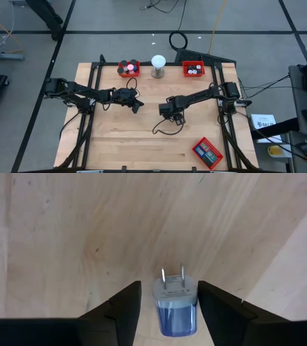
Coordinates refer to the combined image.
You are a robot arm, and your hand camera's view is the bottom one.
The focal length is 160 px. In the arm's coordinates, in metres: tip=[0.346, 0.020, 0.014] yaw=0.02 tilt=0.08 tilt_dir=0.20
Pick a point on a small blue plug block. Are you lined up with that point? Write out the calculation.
Small blue plug block: at (176, 305)
Where the gripper would land: (169, 287)
Gap right in the image ≈ 0.003 m
Gap up in the image ≈ -0.006 m
Image right, in the arm's axes = (cos(yaw), sin(yaw)) = (cos(0.02), sin(0.02)) = (1.000, 0.020)
Image up, in the arm's axes = (-sin(yaw), cos(yaw)) = (-0.020, 1.000)
Move = gap right * image right + gap up * image up = 0.003 * (1.000, 0.020) + (-0.006) * (-0.020, 1.000) = (0.003, -0.006) m
New position = tip + move = (0.346, 0.020) + (0.003, -0.006) = (0.349, 0.014) m
Length of the move = sqrt(0.003^2 + (-0.006)^2) = 0.007 m
Lined up (within 0.02 m)? 0.007 < 0.02, so yes
